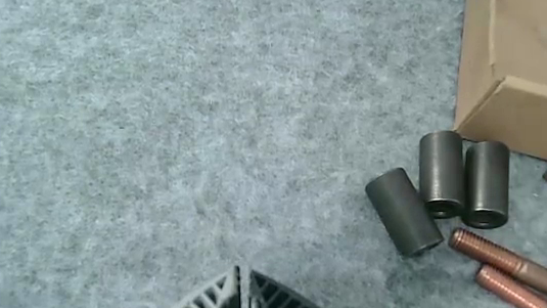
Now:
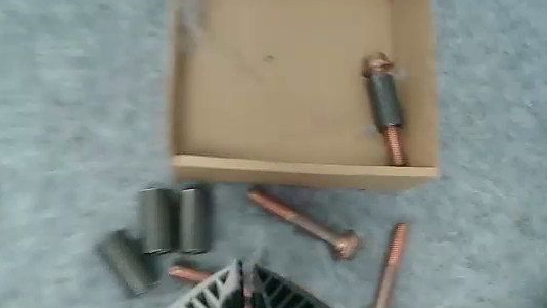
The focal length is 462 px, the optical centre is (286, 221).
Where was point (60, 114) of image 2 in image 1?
[338, 52]
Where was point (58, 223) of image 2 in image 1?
[322, 157]
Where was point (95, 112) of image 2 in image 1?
[371, 59]
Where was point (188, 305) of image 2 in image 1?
on the gripper
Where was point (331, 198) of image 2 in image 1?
out of view
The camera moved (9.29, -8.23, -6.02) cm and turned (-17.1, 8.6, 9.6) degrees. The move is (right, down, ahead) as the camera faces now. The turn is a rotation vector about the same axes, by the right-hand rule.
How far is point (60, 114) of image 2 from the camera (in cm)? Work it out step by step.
In image 1: (338, 52)
Lens distortion: small
Without the rotation = (338, 52) rotated by (17.1, -8.6, -9.6) degrees = (224, -130)
Parallax in y = -130 − 114 = -244 px
Pixels from centre = -130 − 221 = -351 px
Depth = (focal length × move down − pixels from centre × move ahead) / parallax = (462 × (-8.23) − (-351) × (-6.02)) / (-244) = (-3802.26 − 2113.02) / (-244) = -5915.28 / (-244) = 24.2 cm
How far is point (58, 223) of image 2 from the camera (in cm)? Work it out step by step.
In image 1: (322, 157)
Lens distortion: small
Without the rotation = (322, 157) rotated by (17.1, -8.6, -9.6) degrees = (228, 6)
Parallax in y = 6 − 223 = -217 px
Pixels from centre = 6 − 221 = -215 px
Depth = (focal length × move down − pixels from centre × move ahead) / parallax = (462 × (-8.23) − (-215) × (-6.02)) / (-217) = (-3802.26 − 1294.3) / (-217) = -5096.56 / (-217) = 23.5 cm
